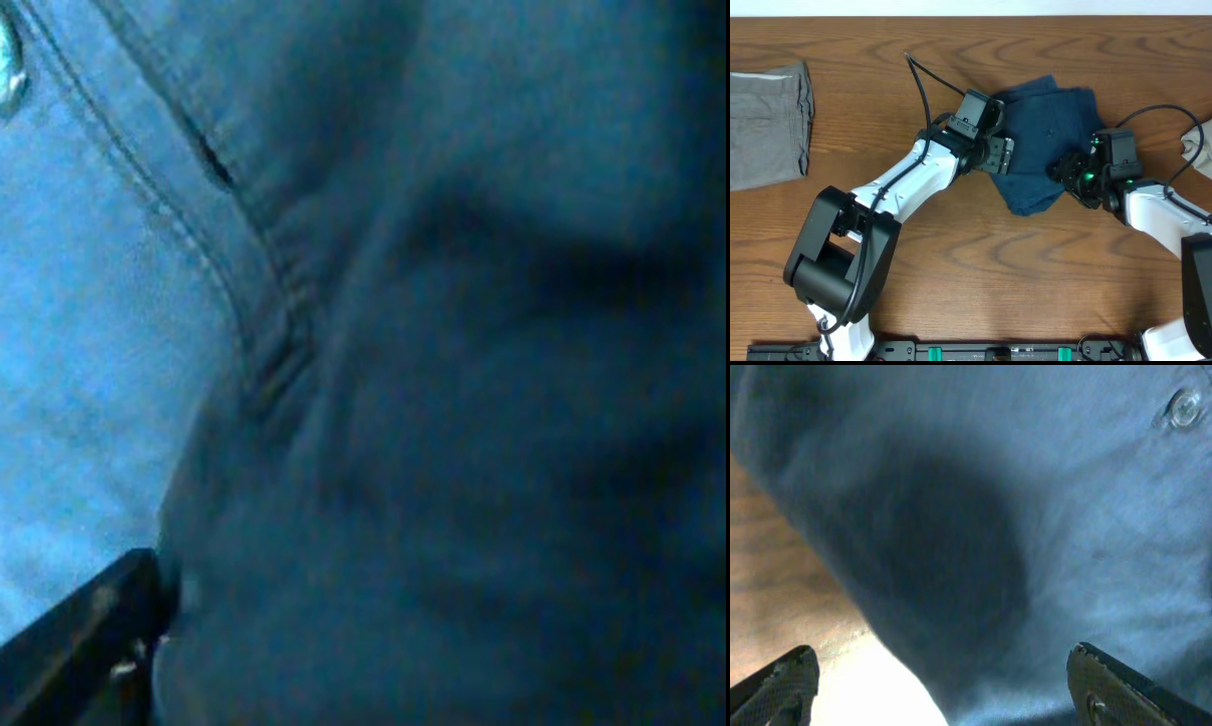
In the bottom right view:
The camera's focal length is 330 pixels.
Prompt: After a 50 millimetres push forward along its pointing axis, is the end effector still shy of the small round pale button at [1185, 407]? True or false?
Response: true

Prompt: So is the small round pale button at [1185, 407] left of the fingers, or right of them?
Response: right

